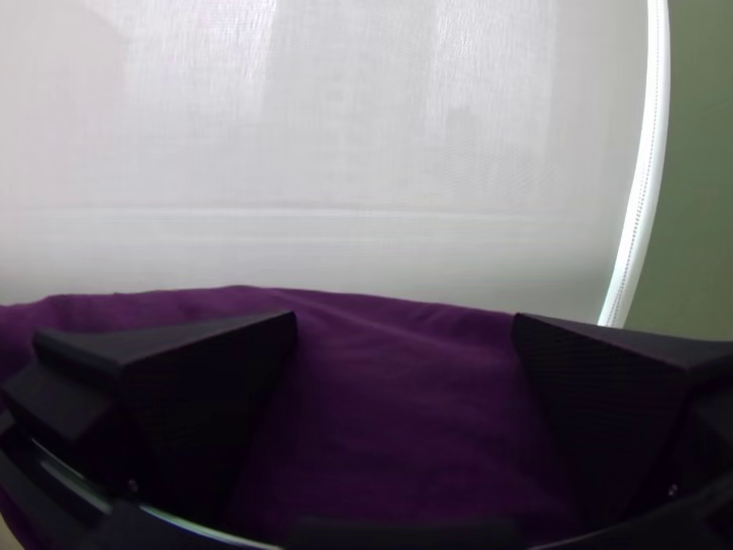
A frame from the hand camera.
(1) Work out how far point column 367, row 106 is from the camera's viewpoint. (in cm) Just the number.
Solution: 26
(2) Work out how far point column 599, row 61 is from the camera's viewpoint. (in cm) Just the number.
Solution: 28
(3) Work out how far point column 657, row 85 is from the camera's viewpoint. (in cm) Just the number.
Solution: 29
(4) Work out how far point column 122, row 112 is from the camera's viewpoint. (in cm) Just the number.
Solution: 21
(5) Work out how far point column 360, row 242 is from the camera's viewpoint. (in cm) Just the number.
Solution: 31
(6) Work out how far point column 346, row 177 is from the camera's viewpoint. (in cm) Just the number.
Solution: 28
